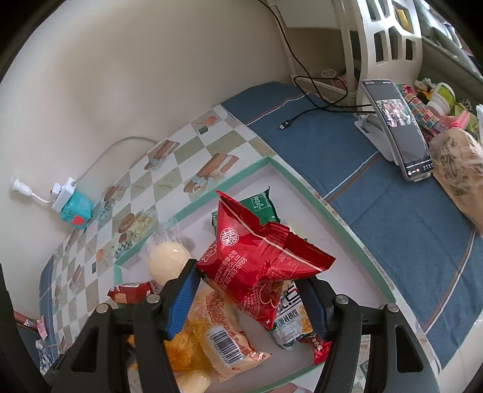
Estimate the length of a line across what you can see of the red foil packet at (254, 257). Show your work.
Physical size ≈ 4.9 cm
Opposite edges: (227, 299), (278, 222)
Size in the image = √((278 − 227)² + (299 − 222)²) = 92 px
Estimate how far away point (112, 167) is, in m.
0.404
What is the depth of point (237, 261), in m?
0.088
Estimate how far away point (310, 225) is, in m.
0.202
